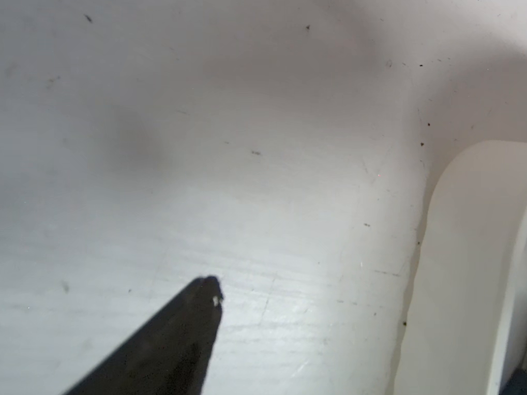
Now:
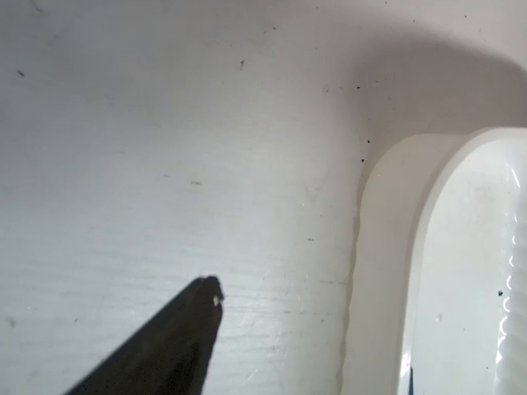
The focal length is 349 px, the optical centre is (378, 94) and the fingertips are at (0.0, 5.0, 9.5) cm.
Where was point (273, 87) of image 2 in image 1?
[335, 55]
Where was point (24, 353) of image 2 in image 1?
[75, 323]
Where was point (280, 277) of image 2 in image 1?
[334, 262]
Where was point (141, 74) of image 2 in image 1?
[207, 30]
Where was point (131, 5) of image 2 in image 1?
out of view
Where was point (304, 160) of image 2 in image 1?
[364, 137]
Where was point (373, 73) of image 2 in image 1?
[436, 51]
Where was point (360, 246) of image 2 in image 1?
[427, 244]
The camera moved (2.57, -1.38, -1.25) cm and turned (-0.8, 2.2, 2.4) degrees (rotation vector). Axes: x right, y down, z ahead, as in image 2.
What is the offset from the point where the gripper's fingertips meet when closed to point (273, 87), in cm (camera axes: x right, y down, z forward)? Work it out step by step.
Match in image 1: (335, 55)
Lens distortion: small
Corrected for the turn = (335, 55) rotated by (0.8, -2.2, -2.4) degrees = (320, 52)
Disparity in x = 320 - 273 = 47 px
Pixels from centre = 320 - 378 = -58 px
Depth = (focal length * move right - pixels from centre * move ahead) / disparity = (349 * 2.57 - (-58) * (-1.25)) / 47 = (896.93 - 72.5) / 47 = 824.43 / 47 = 17.5 cm
Right of the camera = (x - centre x) * depth / focal length = (273 - 378) * 17.5 / 349 = -5.3 cm
Down from the camera = (y - centre y) * depth / focal length = (87 - 94) * 17.5 / 349 = -0.4 cm
From the fingertips = (right, down, depth) - fingertips = (-5.3, -0.4, 17.5) - (0.0, 5.0, 9.5) = (-5.3, -5.4, 8.0) cm
Is that point where the fingertips would close? no
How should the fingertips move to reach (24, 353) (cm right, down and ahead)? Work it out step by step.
Match in image 1: (75, 323)
Lens distortion: small
Corrected for the turn = (75, 323) rotated by (0.8, -2.2, -2.4) degrees = (64, 337)
Disparity in x = 64 - 24 = 40 px
Pixels from centre = 64 - 378 = -314 px
Depth = (focal length * move right - pixels from centre * move ahead) / disparity = (349 * 2.57 - (-314) * (-1.25)) / 40 = (896.93 - 392.5) / 40 = 504.43 / 40 = 12.6 cm
Right of the camera ~ -12.8 cm
Down from the camera ~ 8.8 cm
From the fingertips = (right, down, depth) - fingertips = (-12.8, 8.8, 12.6) - (0.0, 5.0, 9.5) = (-12.8, 3.8, 3.1) cm
Is that point where the fingertips would close? no
